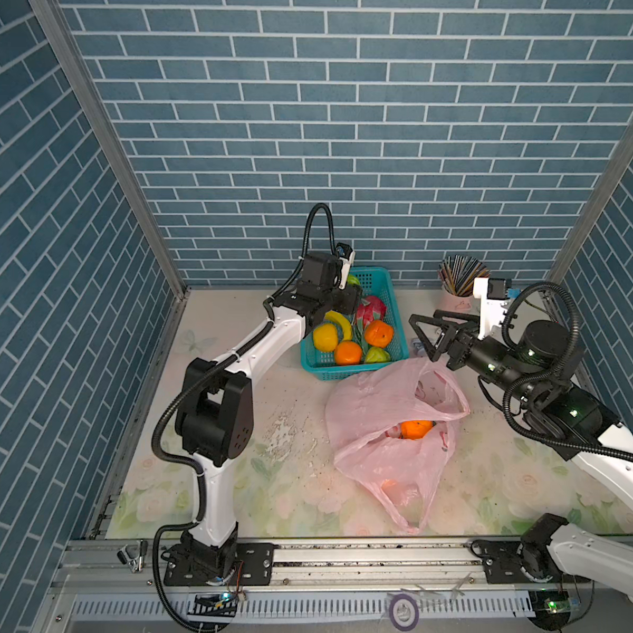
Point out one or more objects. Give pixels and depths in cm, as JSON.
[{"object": "orange tangerine fruit", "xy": [347, 353], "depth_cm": 103.6}, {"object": "aluminium base rail", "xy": [404, 574], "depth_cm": 74.7}]
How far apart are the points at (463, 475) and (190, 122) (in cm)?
100.3
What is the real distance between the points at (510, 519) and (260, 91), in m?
1.05
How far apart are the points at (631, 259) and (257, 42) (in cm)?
94.8
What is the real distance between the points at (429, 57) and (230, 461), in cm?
83.1
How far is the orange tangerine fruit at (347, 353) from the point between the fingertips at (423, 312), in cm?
42.8
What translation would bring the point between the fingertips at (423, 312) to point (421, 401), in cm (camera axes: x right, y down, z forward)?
1.5, 16.6, 9.7
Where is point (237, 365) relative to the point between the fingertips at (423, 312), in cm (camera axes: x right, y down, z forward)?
-27.9, 7.7, -9.2
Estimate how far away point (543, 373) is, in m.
0.49
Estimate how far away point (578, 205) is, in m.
1.06
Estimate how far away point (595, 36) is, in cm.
75.6
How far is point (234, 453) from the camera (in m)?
0.55
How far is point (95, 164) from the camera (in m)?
0.88
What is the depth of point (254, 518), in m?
0.81
